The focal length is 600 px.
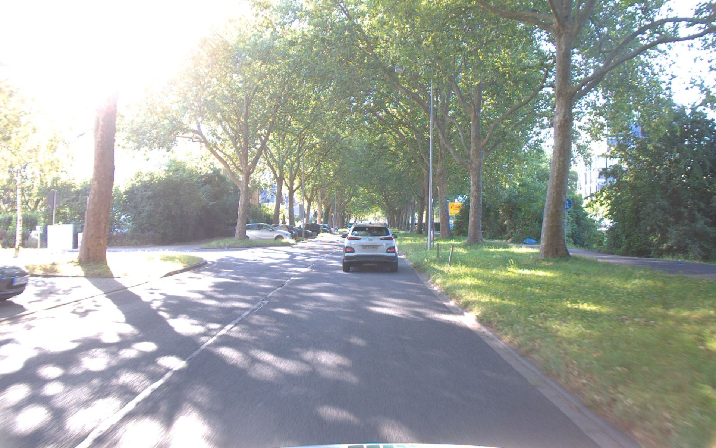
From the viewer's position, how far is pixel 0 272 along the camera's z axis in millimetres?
4441

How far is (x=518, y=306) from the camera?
9.71 m

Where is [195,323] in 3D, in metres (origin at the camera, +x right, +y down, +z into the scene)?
(-2.61, 1.52, 9.35)

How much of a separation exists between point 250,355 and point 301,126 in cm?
5965

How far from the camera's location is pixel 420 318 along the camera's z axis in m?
9.71

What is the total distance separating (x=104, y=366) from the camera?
640 cm

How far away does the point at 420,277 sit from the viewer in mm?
16911

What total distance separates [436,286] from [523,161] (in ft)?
127

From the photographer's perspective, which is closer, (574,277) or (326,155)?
(574,277)

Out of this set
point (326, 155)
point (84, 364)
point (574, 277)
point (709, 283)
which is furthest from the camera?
point (326, 155)

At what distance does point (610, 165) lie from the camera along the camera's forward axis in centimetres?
2923

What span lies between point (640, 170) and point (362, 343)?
875 inches

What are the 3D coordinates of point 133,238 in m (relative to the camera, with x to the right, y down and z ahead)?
(-15.20, 1.16, 39.68)

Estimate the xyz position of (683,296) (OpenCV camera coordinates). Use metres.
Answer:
(5.55, 1.25, 10.45)

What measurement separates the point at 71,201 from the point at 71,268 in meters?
24.9

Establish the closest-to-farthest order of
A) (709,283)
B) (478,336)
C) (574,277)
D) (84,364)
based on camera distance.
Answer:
1. (84,364)
2. (478,336)
3. (709,283)
4. (574,277)

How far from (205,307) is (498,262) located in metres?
10.7

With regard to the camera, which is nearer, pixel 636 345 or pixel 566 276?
pixel 636 345

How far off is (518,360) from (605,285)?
672cm

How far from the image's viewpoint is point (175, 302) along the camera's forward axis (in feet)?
38.3

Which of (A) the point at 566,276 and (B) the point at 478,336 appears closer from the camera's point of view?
(B) the point at 478,336

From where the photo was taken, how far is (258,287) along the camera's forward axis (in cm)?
1437

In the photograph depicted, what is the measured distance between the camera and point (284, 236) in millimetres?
47776
